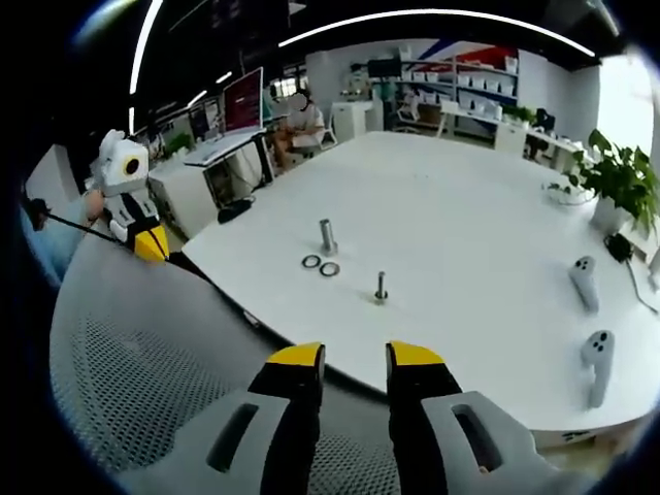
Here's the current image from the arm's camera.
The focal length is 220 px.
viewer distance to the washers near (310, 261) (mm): 400
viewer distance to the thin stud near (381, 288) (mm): 296
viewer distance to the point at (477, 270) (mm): 334
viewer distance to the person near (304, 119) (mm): 2260
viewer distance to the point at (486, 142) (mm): 3720
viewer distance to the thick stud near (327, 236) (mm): 384
